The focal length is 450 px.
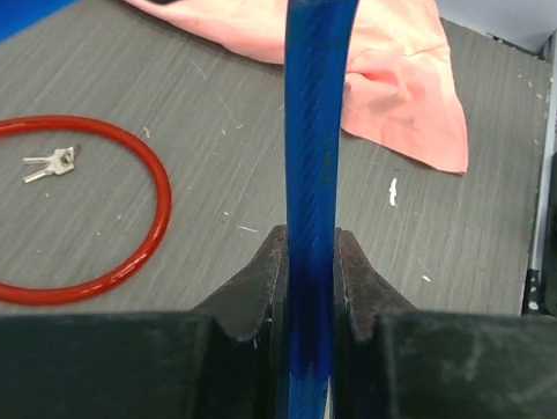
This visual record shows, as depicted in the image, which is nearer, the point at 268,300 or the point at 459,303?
the point at 268,300

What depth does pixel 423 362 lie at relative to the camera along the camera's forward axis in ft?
0.117

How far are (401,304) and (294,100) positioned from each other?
4.5 cm

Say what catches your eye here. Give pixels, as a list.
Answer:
- red cable [158, 197]
- blue cable [314, 138]

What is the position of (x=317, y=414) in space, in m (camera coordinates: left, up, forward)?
(-0.011, -0.056, 0.126)

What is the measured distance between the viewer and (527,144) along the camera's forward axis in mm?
499

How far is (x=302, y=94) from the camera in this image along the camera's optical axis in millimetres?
88

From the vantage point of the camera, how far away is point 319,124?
9.2 centimetres

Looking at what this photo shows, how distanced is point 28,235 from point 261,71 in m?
0.273

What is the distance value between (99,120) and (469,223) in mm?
372

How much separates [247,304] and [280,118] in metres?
0.398

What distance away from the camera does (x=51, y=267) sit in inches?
14.97

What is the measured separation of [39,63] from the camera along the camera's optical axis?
456 millimetres

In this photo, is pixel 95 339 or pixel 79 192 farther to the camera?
pixel 79 192

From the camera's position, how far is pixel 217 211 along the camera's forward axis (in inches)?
16.46

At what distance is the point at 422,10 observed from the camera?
535 mm

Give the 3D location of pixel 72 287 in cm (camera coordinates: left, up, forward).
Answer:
(16.0, -6.0, 36.9)

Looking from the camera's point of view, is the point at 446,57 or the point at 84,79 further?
the point at 446,57
